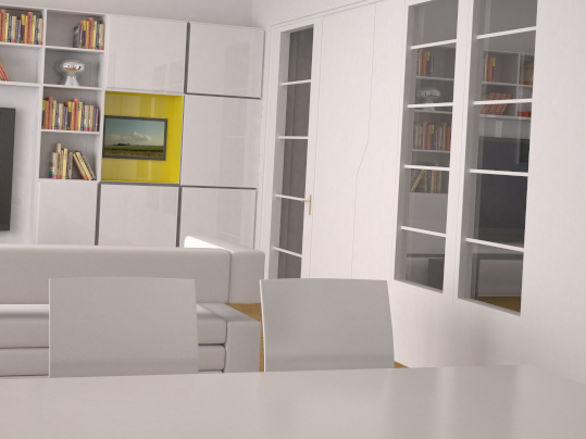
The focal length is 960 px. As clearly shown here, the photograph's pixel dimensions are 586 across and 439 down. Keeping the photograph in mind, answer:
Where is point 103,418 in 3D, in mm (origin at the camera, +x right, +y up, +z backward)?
(-435, -458, -2215)

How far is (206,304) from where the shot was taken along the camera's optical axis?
527 centimetres

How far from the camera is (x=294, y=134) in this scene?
29.0 feet

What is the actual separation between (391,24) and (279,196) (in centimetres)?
229

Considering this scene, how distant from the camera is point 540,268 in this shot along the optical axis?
5.20m

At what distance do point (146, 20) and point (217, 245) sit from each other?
3.91 meters

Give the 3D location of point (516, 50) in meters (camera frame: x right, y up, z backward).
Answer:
(1.25, 0.95, -5.47)

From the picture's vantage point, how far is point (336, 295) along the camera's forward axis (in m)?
3.35

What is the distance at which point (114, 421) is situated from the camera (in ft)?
7.23

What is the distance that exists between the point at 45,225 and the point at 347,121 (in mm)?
2789

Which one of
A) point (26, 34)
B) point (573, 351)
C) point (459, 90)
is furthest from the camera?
point (26, 34)

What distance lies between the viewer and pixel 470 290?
5867 mm

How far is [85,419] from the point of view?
7.20 ft

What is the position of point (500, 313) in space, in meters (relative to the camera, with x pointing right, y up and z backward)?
(1.14, -0.52, -5.52)

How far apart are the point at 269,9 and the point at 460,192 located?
11.7 ft

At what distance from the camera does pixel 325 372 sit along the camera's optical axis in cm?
285

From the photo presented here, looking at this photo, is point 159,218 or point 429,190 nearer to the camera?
point 429,190

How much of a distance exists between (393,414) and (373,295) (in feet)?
3.20

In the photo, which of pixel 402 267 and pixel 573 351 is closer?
pixel 573 351

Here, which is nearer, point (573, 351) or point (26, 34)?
point (573, 351)

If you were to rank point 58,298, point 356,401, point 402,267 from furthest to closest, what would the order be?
1. point 402,267
2. point 58,298
3. point 356,401

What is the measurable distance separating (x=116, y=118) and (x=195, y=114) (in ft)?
2.35

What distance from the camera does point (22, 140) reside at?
27.2 ft
